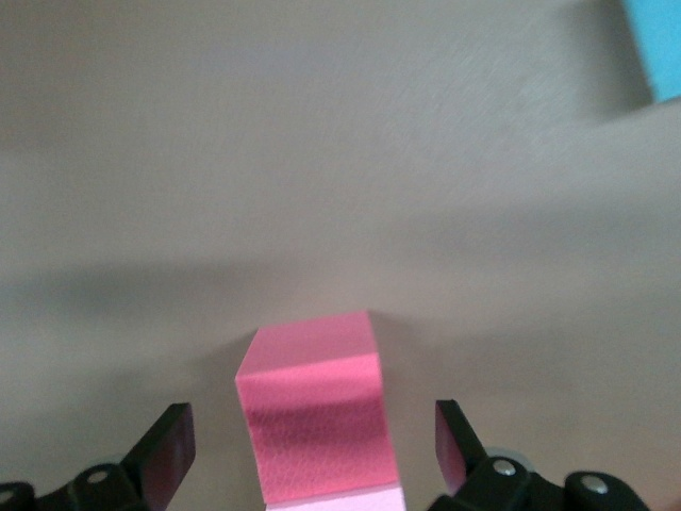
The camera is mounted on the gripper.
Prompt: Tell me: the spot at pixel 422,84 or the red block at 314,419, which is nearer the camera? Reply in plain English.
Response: Of the spot at pixel 422,84 and the red block at 314,419, nearest the camera position is the red block at 314,419.

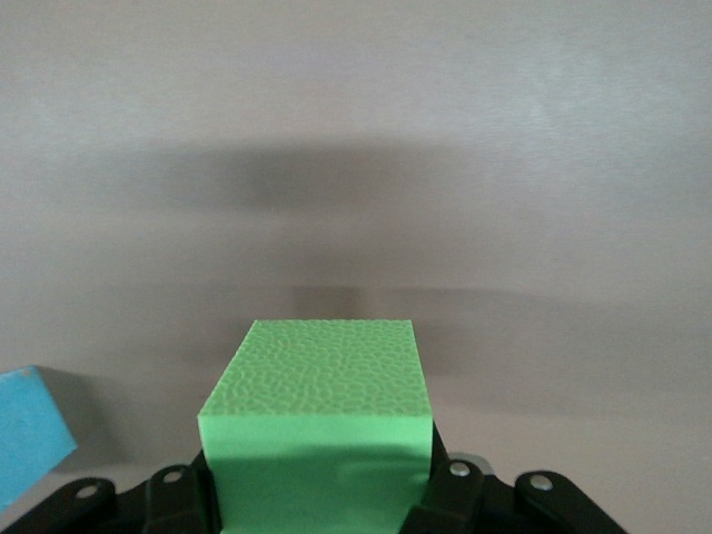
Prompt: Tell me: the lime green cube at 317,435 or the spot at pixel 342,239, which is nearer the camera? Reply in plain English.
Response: Of the lime green cube at 317,435 and the spot at pixel 342,239, nearest the camera position is the lime green cube at 317,435.

